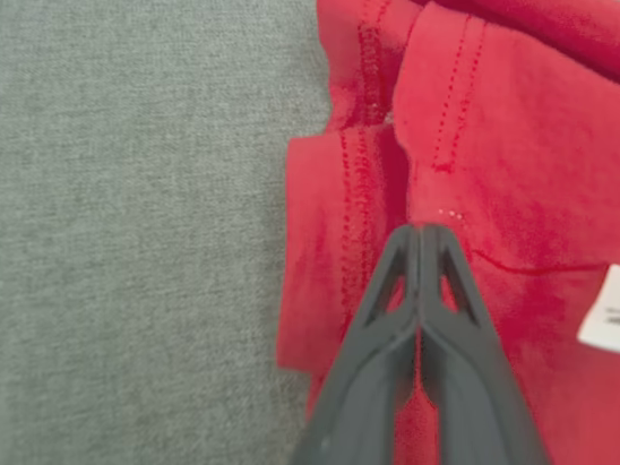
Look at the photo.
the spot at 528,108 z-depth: 0.12 m
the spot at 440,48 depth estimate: 0.13 m
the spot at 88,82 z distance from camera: 0.16 m
